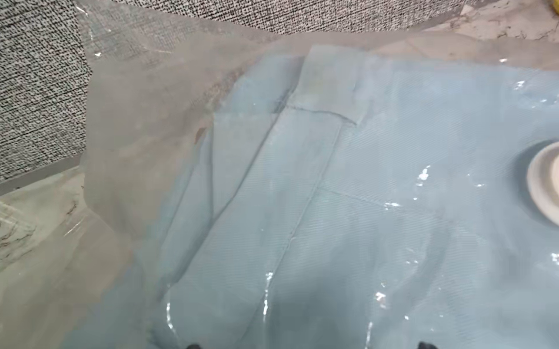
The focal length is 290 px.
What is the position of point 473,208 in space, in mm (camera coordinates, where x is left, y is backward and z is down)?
(-98, -138, 16)

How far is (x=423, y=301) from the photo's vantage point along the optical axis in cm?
12.4

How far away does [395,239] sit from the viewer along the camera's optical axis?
0.136 meters

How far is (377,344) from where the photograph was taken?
119 mm

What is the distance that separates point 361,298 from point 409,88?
117mm

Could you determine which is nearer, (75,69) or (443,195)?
(443,195)

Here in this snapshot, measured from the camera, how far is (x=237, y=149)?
18.2 cm

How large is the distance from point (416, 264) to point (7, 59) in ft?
1.545

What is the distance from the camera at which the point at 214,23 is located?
401mm

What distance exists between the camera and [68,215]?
1.280 feet

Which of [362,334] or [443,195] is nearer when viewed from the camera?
[362,334]

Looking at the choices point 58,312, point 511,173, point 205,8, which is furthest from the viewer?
point 205,8

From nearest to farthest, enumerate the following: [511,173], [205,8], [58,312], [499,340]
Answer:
[499,340] → [511,173] → [58,312] → [205,8]

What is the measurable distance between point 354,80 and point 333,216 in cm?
8.5

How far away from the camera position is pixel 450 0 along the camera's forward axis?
1.545 ft

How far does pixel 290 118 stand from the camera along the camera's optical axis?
17.5 cm

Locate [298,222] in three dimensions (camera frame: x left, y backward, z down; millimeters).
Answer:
(-10, -145, 23)

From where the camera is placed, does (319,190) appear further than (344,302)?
Yes

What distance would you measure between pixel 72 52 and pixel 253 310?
0.392 metres

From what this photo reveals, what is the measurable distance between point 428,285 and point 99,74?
443mm

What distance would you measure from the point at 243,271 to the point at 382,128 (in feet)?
0.344

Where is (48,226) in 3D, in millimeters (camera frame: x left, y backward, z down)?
(288, -387, 63)

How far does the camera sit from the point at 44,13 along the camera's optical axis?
1.135ft
